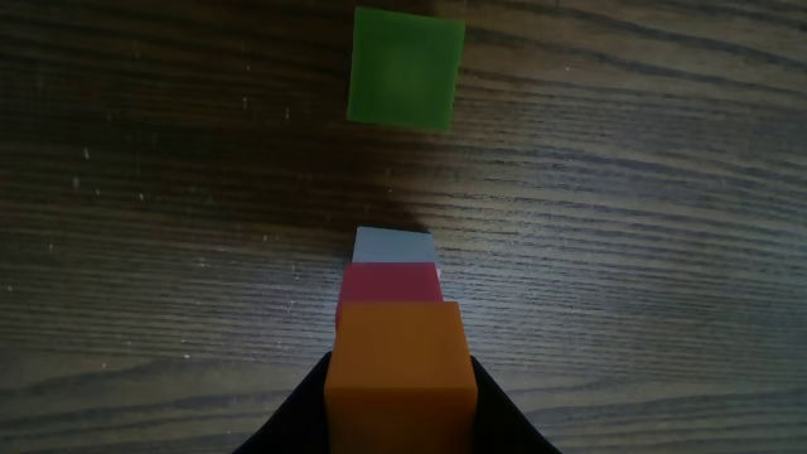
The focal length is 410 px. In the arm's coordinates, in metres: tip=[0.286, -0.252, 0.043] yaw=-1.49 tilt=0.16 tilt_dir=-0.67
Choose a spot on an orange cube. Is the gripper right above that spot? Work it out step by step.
Orange cube: at (401, 371)
Going straight down, the gripper lands at: (395, 379)
Error right in the image ≈ 0.001 m
Error up in the image ≈ 0.015 m
Image right, in the arm's axes = (cos(yaw), sin(yaw)) = (cos(-1.49), sin(-1.49)) = (0.081, -0.997)
Image up, in the arm's axes = (-sin(yaw), cos(yaw)) = (0.997, 0.081)
Move = error right * image right + error up * image up = 0.001 * (0.081, -0.997) + 0.015 * (0.997, 0.081) = (0.015, 0.000) m
Goal = tip + move = (0.286, -0.252) + (0.015, 0.000) = (0.301, -0.252) m
Distance to move = sqrt(0.015^2 + 0.000^2) = 0.015 m
Lined up (within 0.02 m)? 0.015 < 0.02, so yes
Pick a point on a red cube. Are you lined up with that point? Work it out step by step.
Red cube: at (388, 284)
Going straight down, the gripper lands at: (395, 379)
Error right in the image ≈ 0.000 m
Error up in the image ≈ 0.015 m
Image right, in the arm's axes = (cos(yaw), sin(yaw)) = (cos(-1.49), sin(-1.49)) = (0.081, -0.997)
Image up, in the arm's axes = (-sin(yaw), cos(yaw)) = (0.997, 0.081)
Move = error right * image right + error up * image up = 0.000 * (0.081, -0.997) + 0.015 * (0.997, 0.081) = (0.015, 0.001) m
Goal = tip + move = (0.286, -0.252) + (0.015, 0.001) = (0.301, -0.251) m
Distance to move = sqrt(0.015^2 + 0.001^2) = 0.015 m
Lined up (within 0.02 m)? 0.015 < 0.02, so yes
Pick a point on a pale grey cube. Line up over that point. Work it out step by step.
Pale grey cube: at (392, 244)
Going straight down, the gripper lands at: (395, 379)
Error right in the image ≈ 0.002 m
Error up in the image ≈ 0.016 m
Image right, in the arm's axes = (cos(yaw), sin(yaw)) = (cos(-1.49), sin(-1.49)) = (0.081, -0.997)
Image up, in the arm's axes = (-sin(yaw), cos(yaw)) = (0.997, 0.081)
Move = error right * image right + error up * image up = 0.002 * (0.081, -0.997) + 0.016 * (0.997, 0.081) = (0.016, -0.001) m
Goal = tip + move = (0.286, -0.252) + (0.016, -0.001) = (0.302, -0.253) m
Distance to move = sqrt(0.016^2 + (-0.001)^2) = 0.016 m
Lined up to begin with (within 0.02 m)? 0.016 < 0.02, so yes
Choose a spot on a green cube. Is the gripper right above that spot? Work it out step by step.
Green cube: at (406, 68)
Going straight down, the gripper lands at: (395, 379)
Error right in the image ≈ 0.005 m
Error up in the image ≈ 0.069 m
Image right, in the arm's axes = (cos(yaw), sin(yaw)) = (cos(-1.49), sin(-1.49)) = (0.081, -0.997)
Image up, in the arm's axes = (-sin(yaw), cos(yaw)) = (0.997, 0.081)
Move = error right * image right + error up * image up = 0.005 * (0.081, -0.997) + 0.069 * (0.997, 0.081) = (0.069, 0.001) m
Goal = tip + move = (0.286, -0.252) + (0.069, 0.001) = (0.355, -0.251) m
Distance to move = sqrt(0.069^2 + 0.001^2) = 0.069 m
Lined up (within 0.02 m)? 0.069 >= 0.02, so no
